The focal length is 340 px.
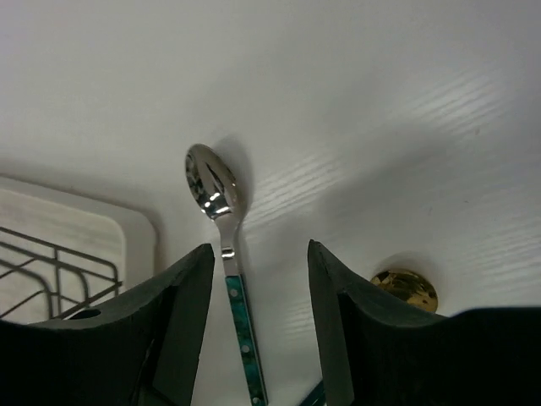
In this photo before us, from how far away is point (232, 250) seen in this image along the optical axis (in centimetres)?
24.8

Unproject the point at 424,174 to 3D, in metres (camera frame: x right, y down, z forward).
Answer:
(0.088, -0.018, 0.192)

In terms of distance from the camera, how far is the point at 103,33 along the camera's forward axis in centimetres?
26.6

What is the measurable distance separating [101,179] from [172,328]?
0.810 ft

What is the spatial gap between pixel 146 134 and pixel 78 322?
226 millimetres

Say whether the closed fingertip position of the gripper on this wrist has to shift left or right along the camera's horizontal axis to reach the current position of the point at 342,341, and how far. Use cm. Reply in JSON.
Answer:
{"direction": "right", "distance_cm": 2.1}

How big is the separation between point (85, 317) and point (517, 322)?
7.4 centimetres

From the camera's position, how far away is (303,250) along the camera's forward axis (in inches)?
9.06

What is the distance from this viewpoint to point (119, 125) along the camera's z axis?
0.905ft

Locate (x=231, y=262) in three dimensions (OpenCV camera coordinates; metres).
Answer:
(-0.030, 0.042, 0.248)

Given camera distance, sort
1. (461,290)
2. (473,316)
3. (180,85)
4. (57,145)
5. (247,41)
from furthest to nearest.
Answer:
(57,145)
(180,85)
(247,41)
(461,290)
(473,316)

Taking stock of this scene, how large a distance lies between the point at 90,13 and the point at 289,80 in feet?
0.604

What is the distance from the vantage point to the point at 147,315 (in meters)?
0.073

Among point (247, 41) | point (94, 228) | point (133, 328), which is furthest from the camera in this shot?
point (94, 228)

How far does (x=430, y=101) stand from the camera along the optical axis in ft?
0.607

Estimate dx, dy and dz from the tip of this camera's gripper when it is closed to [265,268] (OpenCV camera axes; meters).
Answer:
(0.001, 0.027, 0.095)

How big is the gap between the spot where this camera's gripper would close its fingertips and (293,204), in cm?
8.3

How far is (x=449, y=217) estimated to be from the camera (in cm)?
19.1

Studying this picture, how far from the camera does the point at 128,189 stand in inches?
11.18

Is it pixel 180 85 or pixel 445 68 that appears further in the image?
pixel 180 85

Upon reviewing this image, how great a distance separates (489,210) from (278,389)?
196 mm

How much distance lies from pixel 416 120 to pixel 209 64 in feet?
0.472

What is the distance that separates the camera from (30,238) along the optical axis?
1.005 ft

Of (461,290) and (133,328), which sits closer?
(133,328)

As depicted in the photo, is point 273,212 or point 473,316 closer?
point 473,316

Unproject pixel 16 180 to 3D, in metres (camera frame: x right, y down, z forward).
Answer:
(-0.240, -0.023, 0.309)

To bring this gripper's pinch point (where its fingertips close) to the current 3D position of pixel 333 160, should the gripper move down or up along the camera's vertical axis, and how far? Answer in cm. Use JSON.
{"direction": "up", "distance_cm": 4.8}
